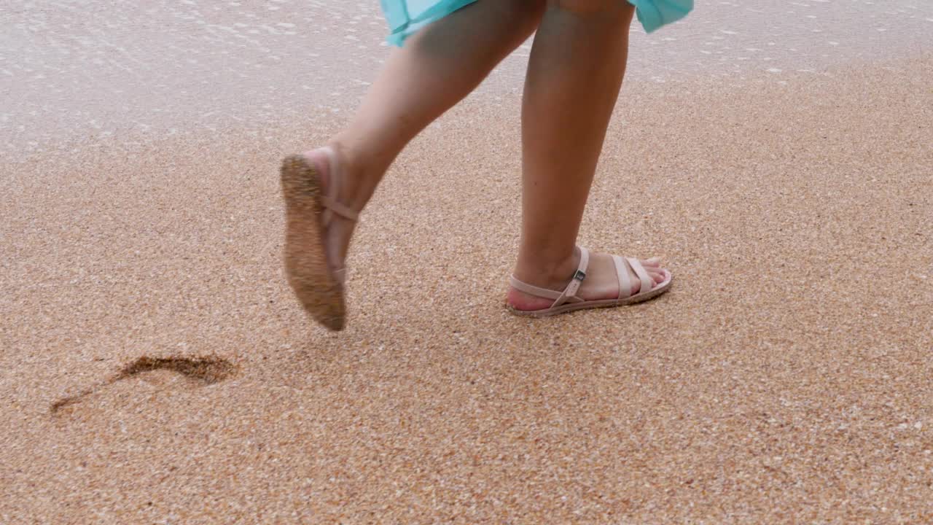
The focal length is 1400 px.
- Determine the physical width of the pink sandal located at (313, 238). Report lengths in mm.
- Best guess: 103 mm.
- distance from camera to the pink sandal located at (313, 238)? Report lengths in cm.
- Somewhere near 192.3 cm.
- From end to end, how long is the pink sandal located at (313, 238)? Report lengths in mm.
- 235 mm, roughly.
